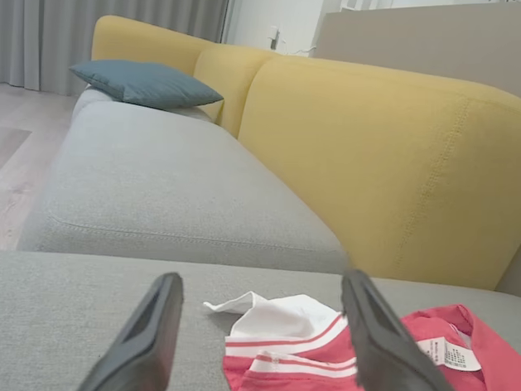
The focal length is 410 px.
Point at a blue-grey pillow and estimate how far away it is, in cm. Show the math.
Pixel: (150, 84)
Edge pixels: (70, 68), (222, 99)
Size in pixels = √((222 - 70)² + (99 - 68)²) = 155 px
Physical size ≈ 65.5 cm
Distance = focal length · physical size / size in pixels = 410 · 65.5 / 155 = 173.3 cm
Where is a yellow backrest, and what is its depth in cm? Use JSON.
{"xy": [412, 153], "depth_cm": 70.5}
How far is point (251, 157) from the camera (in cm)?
120.4
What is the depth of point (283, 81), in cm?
129.1
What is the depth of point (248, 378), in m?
0.285
